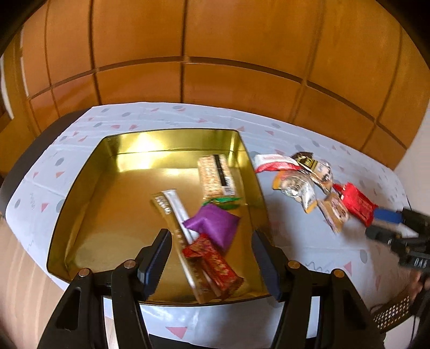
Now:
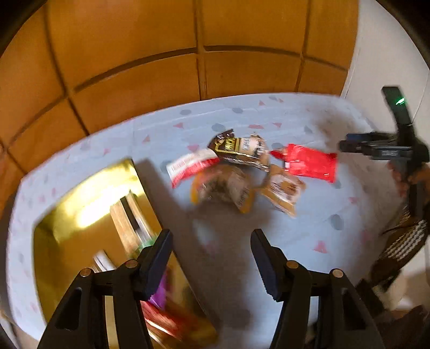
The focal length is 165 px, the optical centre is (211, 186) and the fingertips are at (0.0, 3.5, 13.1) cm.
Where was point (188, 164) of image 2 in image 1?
[277, 160]
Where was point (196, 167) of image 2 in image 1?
[282, 165]
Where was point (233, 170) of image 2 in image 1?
[307, 180]
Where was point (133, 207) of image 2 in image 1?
[224, 166]
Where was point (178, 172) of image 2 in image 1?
[267, 162]
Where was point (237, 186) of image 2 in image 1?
[308, 192]
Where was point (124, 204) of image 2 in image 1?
[216, 160]
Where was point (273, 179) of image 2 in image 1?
[333, 199]
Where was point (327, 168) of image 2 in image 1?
[368, 214]
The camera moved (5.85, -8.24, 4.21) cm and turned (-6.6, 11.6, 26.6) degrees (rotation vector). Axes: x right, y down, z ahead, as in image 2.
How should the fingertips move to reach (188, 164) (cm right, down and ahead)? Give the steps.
In image 1: (277, 160)
Lens distortion: too large to triangulate
Estimated depth ≈ 25.6 cm
Right of the camera = (x − centre x) × depth / focal length = (188 − 211) × 25.6 / 165 = -3.6 cm
Down from the camera = (y − centre y) × depth / focal length = (164 − 186) × 25.6 / 165 = -3.4 cm
From the fingertips = (right, down, depth) − fingertips = (-3.6, -3.4, 25.6) − (0.0, 3.5, 13.1) = (-3.6, -6.9, 12.5) cm
Between the fingers? no
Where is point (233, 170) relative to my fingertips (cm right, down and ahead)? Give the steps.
In image 1: (307, 180)
Lens distortion: too large to triangulate
Estimated depth ≈ 22.9 cm
Right of the camera = (x − centre x) × depth / focal length = (233 − 211) × 22.9 / 165 = 3.1 cm
Down from the camera = (y − centre y) × depth / focal length = (170 − 186) × 22.9 / 165 = -2.2 cm
From the fingertips = (right, down, depth) − fingertips = (3.1, -2.2, 22.9) − (0.0, 3.5, 13.1) = (3.1, -5.7, 9.8) cm
Between the fingers? no
